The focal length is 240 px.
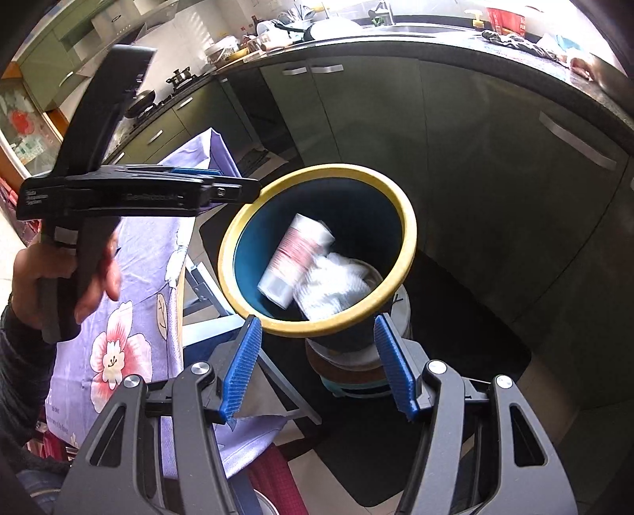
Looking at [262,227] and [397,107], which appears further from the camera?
[397,107]

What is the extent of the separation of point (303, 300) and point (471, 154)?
43.0 centimetres

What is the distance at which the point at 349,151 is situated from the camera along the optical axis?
0.798 m

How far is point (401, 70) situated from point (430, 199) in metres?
0.360

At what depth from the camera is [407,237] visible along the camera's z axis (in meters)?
0.224

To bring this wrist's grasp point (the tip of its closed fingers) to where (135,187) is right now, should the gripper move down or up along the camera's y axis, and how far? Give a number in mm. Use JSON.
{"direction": "up", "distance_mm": 74}

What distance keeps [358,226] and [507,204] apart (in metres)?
0.337

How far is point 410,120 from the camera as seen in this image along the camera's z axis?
459mm

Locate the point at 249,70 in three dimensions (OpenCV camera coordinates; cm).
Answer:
(-31.2, -92.8, 88.0)

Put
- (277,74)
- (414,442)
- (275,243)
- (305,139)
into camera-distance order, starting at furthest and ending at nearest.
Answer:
(305,139) > (277,74) > (414,442) > (275,243)

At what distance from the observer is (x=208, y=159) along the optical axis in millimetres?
374

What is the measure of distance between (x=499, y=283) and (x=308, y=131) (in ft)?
3.012

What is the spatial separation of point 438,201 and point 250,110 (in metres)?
1.321

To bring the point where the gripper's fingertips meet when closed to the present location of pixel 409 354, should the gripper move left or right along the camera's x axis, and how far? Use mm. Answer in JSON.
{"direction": "right", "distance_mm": 35}

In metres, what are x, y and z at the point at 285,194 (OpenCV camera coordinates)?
(-0.042, -0.098, 0.345)

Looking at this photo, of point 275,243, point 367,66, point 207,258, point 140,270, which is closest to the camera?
point 140,270

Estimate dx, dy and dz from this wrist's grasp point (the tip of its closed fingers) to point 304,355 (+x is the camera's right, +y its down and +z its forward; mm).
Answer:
(-35, 314, 738)

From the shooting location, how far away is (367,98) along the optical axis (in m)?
0.514

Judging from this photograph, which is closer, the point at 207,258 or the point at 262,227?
the point at 262,227

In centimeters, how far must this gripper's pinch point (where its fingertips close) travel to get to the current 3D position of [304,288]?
18.4

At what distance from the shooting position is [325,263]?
32.1cm

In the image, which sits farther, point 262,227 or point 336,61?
point 336,61

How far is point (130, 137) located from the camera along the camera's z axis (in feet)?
4.068

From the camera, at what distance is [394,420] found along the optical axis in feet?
2.086

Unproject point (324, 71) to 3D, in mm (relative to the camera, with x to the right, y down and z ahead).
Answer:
(29, -522, 518)

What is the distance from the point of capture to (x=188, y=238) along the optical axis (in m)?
0.256

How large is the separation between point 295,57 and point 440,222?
27.32 inches
